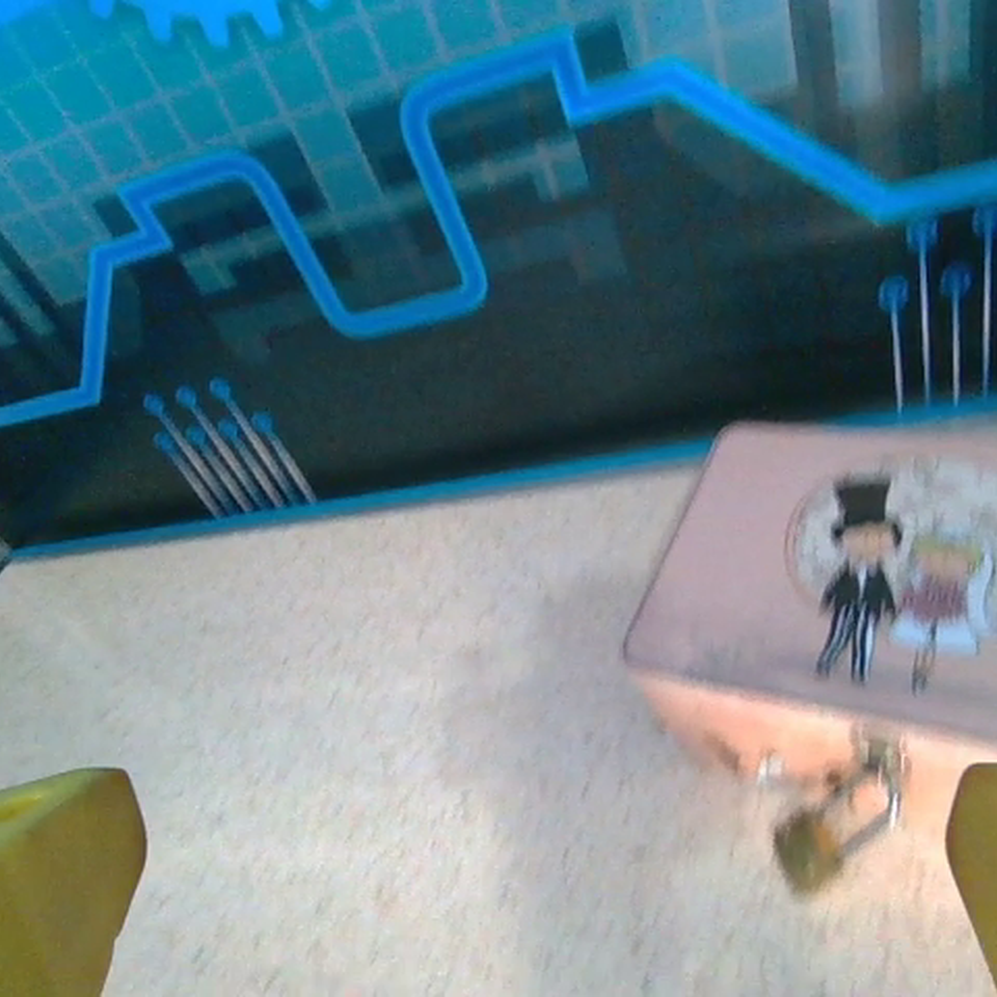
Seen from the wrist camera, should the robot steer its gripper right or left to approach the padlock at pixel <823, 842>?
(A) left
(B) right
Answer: (B)
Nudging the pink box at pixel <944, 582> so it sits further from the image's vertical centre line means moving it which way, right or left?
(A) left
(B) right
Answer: (B)
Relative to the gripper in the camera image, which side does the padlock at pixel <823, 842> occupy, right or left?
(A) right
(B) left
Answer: (A)
